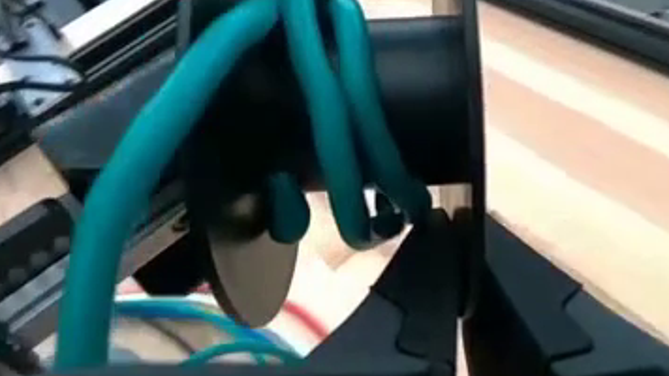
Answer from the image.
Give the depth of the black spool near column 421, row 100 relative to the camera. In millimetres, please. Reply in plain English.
Depth: 99 mm.

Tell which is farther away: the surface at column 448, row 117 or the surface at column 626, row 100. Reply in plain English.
The surface at column 626, row 100, I'd say.

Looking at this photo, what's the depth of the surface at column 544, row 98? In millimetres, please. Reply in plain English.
It's about 379 mm away.

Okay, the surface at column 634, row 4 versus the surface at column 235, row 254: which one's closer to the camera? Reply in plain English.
Going with the surface at column 235, row 254.

